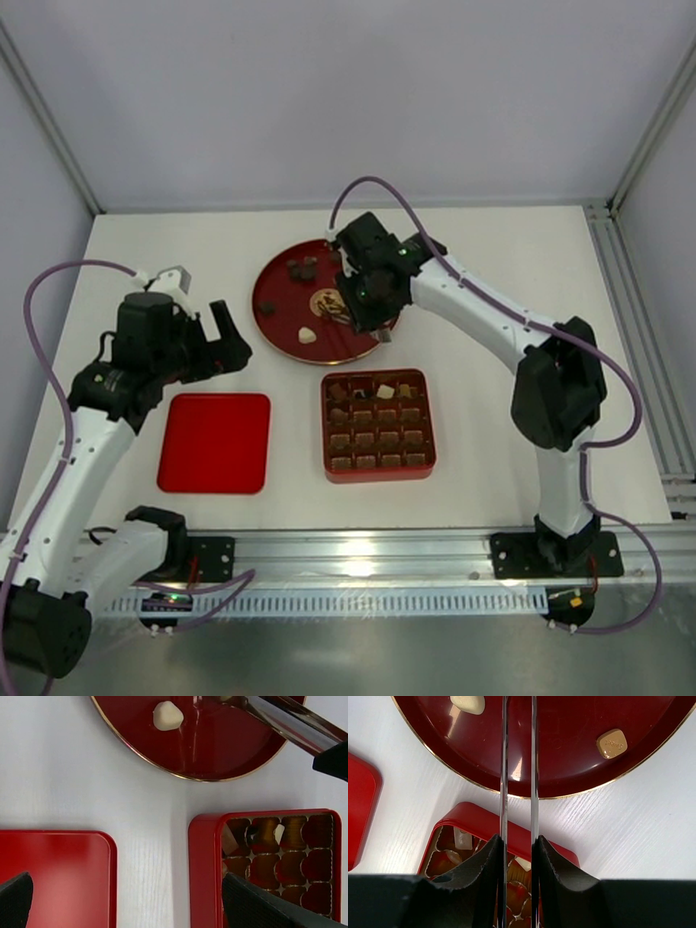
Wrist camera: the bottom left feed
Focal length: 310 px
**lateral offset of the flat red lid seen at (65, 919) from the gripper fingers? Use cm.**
6.6 centimeters to the left.

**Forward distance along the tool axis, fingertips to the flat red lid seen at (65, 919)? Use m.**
Roughly 0.062 meters.

